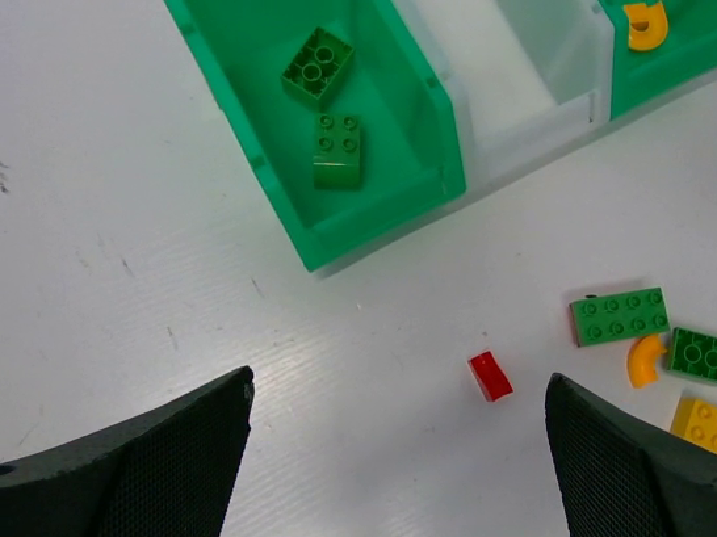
The green square brick at <338, 130>: how wide?
A. 3 centimetres
B. 2 centimetres
A.
For this image, determine the depth of the yellow brick at <700, 423>.
A. 77 centimetres
B. 165 centimetres
C. 36 centimetres
D. 16 centimetres
C.
Estimate the true distance between the yellow brick at <700, 423> and the bright green plastic container at <244, 42>.
A. 27 centimetres
B. 18 centimetres
C. 41 centimetres
D. 11 centimetres
C.
What is the true length of the green square brick at <338, 130>, not its size in pixels?
A. 8 centimetres
B. 5 centimetres
B.
